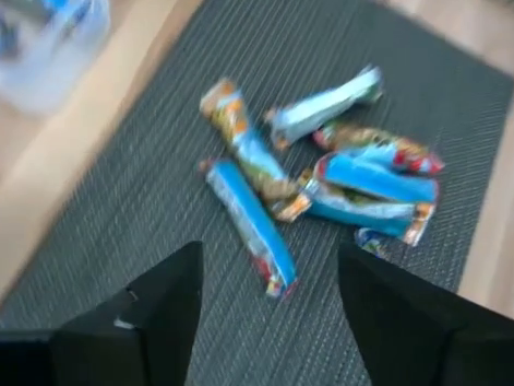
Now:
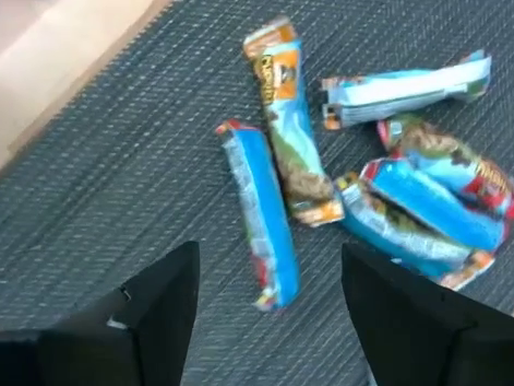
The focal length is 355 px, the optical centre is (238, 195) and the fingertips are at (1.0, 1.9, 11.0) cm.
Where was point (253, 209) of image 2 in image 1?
[242, 218]
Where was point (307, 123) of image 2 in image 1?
[263, 146]
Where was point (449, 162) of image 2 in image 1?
[374, 146]
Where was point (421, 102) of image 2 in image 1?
[339, 110]
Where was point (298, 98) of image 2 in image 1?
[250, 131]
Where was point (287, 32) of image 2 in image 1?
[229, 87]
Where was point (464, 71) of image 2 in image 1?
[361, 81]
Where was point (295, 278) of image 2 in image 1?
[292, 267]
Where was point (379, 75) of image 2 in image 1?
[303, 100]
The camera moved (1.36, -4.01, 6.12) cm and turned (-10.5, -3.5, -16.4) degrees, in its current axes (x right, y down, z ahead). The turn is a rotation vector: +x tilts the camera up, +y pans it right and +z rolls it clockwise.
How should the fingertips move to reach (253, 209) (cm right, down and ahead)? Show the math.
Same point in image 1: (242, 218)
Lens distortion: small
Corrected for the turn = (242, 218) rotated by (10.5, 3.5, 16.4) degrees = (266, 157)
Shift in y = 157 − 209 = -52 px
Pixels from centre = 157 − 195 = -38 px
Depth = (focal length × move down − pixels from centre × move ahead) / shift = (355 × (-4.01) − (-38) × 6.12) / (-52) = (-1423.55 − (-232.56)) / (-52) = -1190.99 / (-52) = 22.9 cm
Right of the camera = (x − centre x) × depth / focal length = (253 − 238) × 22.9 / 355 = 1.0 cm
Down from the camera = (y − centre y) × depth / focal length = (209 − 195) × 22.9 / 355 = 0.9 cm
From the fingertips = (right, down, depth) − fingertips = (1.0, 0.9, 22.9) − (1.0, 1.9, 11.0) = (0.0, -1.0, 11.9) cm
Would closing now pinch that exact spot? no
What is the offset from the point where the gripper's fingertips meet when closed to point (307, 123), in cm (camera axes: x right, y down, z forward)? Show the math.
Same point in image 1: (263, 146)
Lens distortion: small
Corrected for the turn = (263, 146) rotated by (10.5, 3.5, 16.4) degrees = (309, 90)
Shift in y = 90 − 123 = -33 px
Pixels from centre = 90 − 195 = -105 px
Depth = (focal length × move down − pixels from centre × move ahead) / shift = (355 × (-4.01) − (-105) × 6.12) / (-33) = (-1423.55 − (-642.6)) / (-33) = -780.95 / (-33) = 23.7 cm
Right of the camera = (x − centre x) × depth / focal length = (307 − 238) × 23.7 / 355 = 4.6 cm
Down from the camera = (y − centre y) × depth / focal length = (123 − 195) × 23.7 / 355 = -4.8 cm
From the fingertips = (right, down, depth) − fingertips = (4.6, -4.8, 23.7) − (1.0, 1.9, 11.0) = (3.6, -6.7, 12.7) cm
Would closing now pinch that exact spot? no
